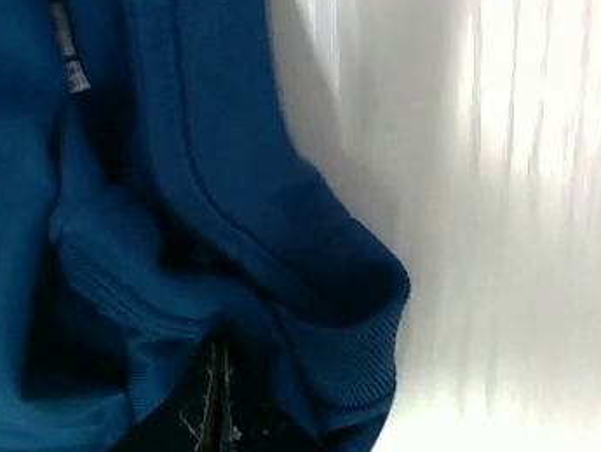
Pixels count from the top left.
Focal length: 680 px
Estimate how far from the lens pixel column 81, row 398 is. Answer in cm. Roughly 15.1 cm.
i need the depth for pixel column 331, row 105
Answer in cm. Roughly 12.2 cm.
What's the distance to pixel column 86, row 433 from the camera position? Answer in cm. Roughly 16.1 cm.
Pixel column 591, row 110 — depth? Answer in cm. Roughly 11.9 cm.
Estimate the distance between the camera and pixel column 479, row 163. Answer in cm. Roughly 12.4 cm.
Compute the depth of pixel column 195, row 21 in camera coordinates. Answer in cm. Roughly 11.4 cm.
What's the camera depth reading for pixel column 516, row 67? Answer in cm. Roughly 11.7 cm.
Compute the norm of the vector from pixel column 86, row 433 to pixel column 591, row 110. Answer in cm. Roughly 13.0 cm.
